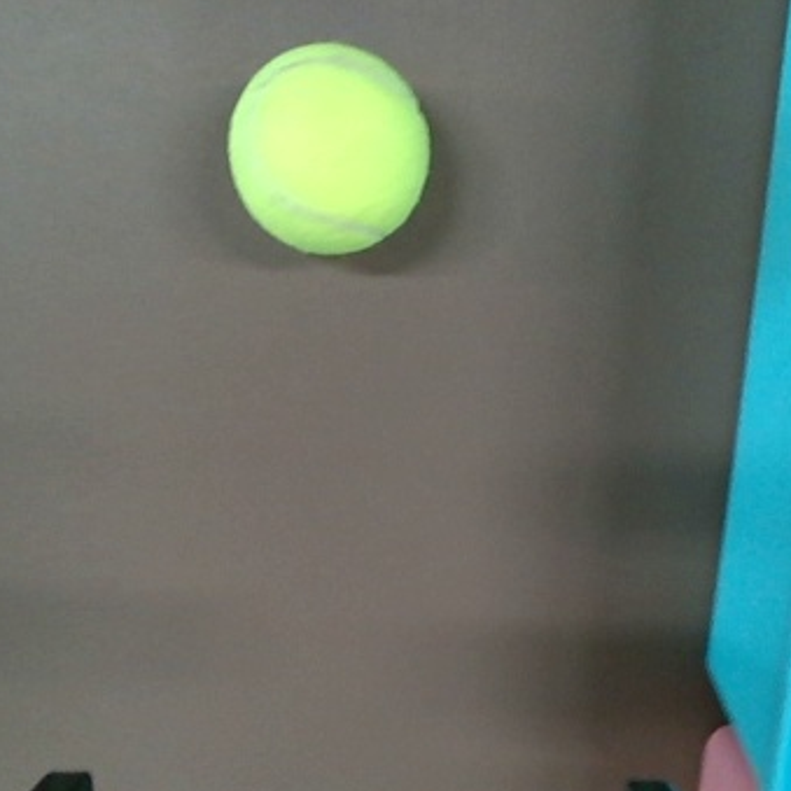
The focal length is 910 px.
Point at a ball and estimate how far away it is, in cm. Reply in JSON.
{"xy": [332, 150], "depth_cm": 28.8}
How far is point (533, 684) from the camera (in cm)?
39.2
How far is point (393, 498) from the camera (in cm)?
37.4
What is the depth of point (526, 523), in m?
0.375
